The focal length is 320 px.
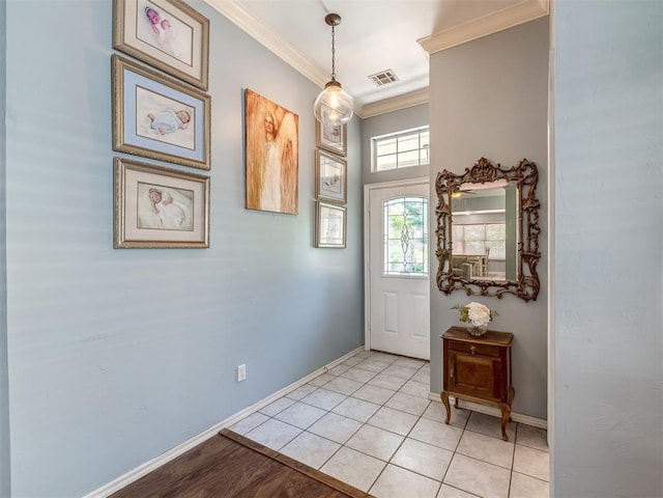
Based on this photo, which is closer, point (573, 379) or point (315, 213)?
point (573, 379)

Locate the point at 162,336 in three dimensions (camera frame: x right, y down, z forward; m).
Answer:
(-1.02, 0.53, 1.94)

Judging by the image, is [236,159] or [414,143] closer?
[236,159]

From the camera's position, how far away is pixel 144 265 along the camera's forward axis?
1852 millimetres

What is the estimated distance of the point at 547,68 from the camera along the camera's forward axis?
230 cm

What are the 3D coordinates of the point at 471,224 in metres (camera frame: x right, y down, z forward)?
(1.15, -0.20, 2.65)

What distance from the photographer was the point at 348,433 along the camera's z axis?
2.27m

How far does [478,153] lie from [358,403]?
226cm

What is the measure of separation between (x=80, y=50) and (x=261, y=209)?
138 centimetres

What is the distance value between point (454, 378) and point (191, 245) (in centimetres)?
207

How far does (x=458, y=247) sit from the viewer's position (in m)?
2.69

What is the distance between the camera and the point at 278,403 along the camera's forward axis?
2.71 meters

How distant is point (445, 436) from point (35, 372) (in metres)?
2.37

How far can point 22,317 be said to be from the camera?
1.41 m

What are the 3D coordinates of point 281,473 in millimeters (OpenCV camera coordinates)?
(-290, 1293, 1866)

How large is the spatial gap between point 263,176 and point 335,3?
1349mm

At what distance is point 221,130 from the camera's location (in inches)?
90.9

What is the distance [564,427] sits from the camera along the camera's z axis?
0.83 m

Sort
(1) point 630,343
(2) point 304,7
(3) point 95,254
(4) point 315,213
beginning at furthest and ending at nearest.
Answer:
(4) point 315,213 → (2) point 304,7 → (3) point 95,254 → (1) point 630,343

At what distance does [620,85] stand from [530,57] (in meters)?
2.03

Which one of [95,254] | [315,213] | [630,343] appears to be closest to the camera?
[630,343]

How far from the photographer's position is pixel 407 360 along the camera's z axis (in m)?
3.73

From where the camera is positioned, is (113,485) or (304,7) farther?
(304,7)
